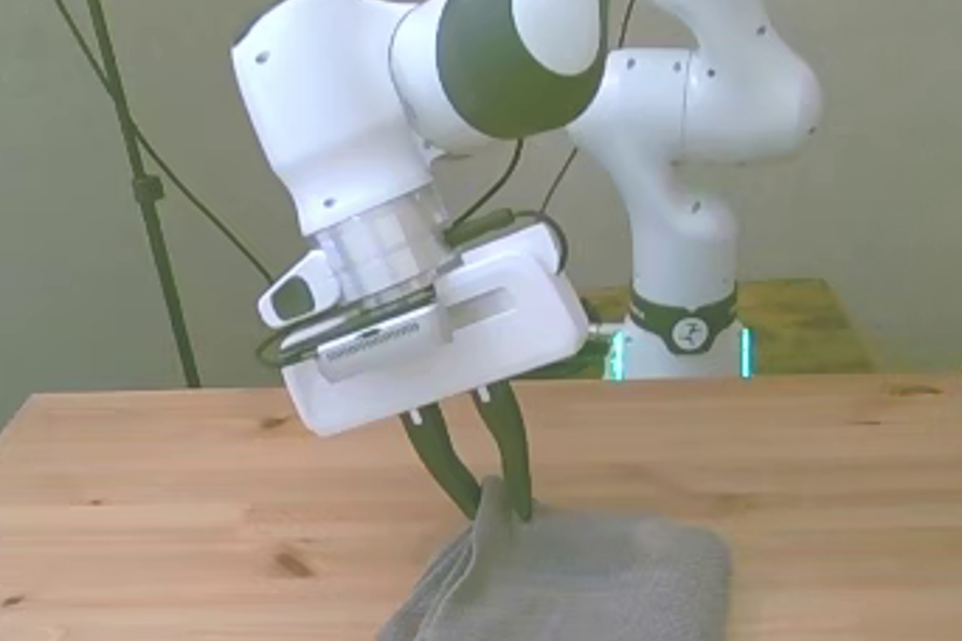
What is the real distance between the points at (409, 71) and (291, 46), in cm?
7.2
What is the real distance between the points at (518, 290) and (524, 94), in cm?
11.4
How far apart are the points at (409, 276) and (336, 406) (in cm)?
11.5
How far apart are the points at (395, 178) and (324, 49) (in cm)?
8.0
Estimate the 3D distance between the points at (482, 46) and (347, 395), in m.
0.238
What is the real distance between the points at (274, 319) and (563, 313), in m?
0.184
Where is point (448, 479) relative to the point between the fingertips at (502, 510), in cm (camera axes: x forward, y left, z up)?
-1.3, 3.5, 2.1
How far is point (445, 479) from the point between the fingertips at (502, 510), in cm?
4.4
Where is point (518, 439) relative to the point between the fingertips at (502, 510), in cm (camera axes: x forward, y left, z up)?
-2.6, -1.1, 4.7
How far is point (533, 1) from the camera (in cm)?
59.6
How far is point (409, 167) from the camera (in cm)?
65.8
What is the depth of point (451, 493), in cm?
74.2
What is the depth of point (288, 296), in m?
0.687
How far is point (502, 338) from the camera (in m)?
0.679
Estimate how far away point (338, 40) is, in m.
0.625
